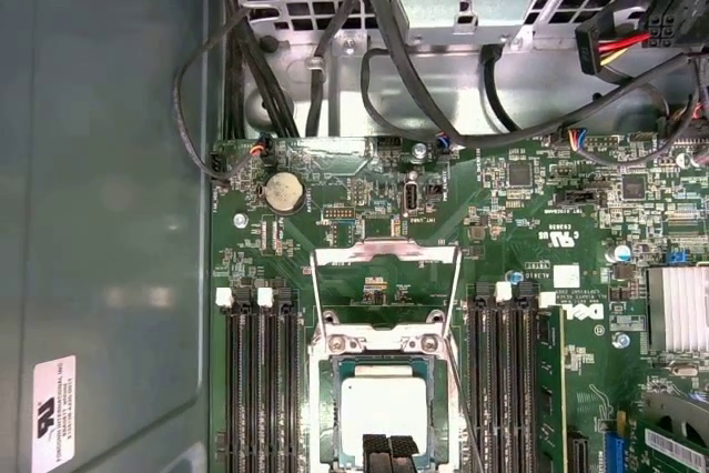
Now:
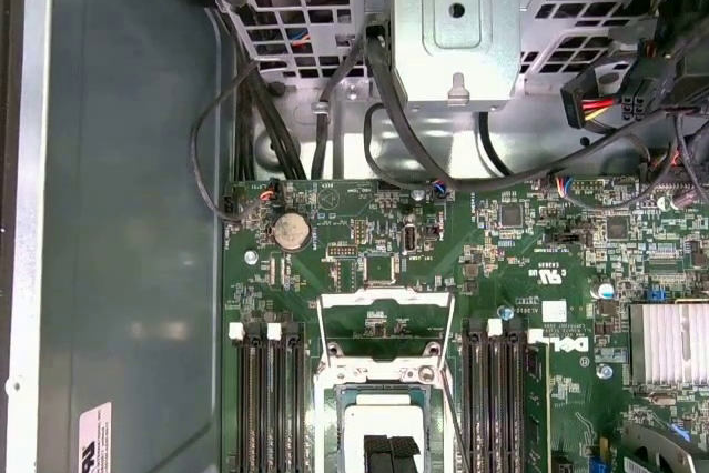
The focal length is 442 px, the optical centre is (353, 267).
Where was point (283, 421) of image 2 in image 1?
[275, 395]
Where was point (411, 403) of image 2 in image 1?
[413, 374]
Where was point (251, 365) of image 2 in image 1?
[241, 336]
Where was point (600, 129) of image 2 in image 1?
[616, 78]
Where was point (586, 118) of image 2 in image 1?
[602, 62]
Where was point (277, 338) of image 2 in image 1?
[269, 304]
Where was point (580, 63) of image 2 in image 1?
[593, 11]
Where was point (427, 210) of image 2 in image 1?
[430, 169]
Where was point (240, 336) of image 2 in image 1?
[228, 303]
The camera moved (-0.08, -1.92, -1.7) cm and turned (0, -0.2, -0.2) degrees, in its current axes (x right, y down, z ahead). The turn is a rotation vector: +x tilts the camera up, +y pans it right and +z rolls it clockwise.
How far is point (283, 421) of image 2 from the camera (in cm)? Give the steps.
Same point in image 1: (275, 395)
Lens distortion: small
With the camera's turn undone = (275, 395) rotated by (0, 0.2, 0.2) degrees = (276, 395)
Disparity in y = 395 − 421 = -26 px
Pixels from centre = 395 − 267 = 128 px
Depth = (focal length × move down − pixels from centre × move ahead) / disparity = (442 × (-1.92) − 128 × (-1.7)) / (-26) = (-848.64 − (-217.6)) / (-26) = -631.04 / (-26) = 24.3 cm
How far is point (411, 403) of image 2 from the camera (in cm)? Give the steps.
Same point in image 1: (413, 374)
Lens distortion: small
With the camera's turn undone = (413, 374) rotated by (0, 0.2, 0.2) degrees = (414, 374)
Disparity in y = 374 − 403 = -29 px
Pixels from centre = 374 − 267 = 107 px
Depth = (focal length × move down − pixels from centre × move ahead) / disparity = (442 × (-1.92) − 107 × (-1.7)) / (-29) = (-848.64 − (-181.9)) / (-29) = -666.74 / (-29) = 23.0 cm
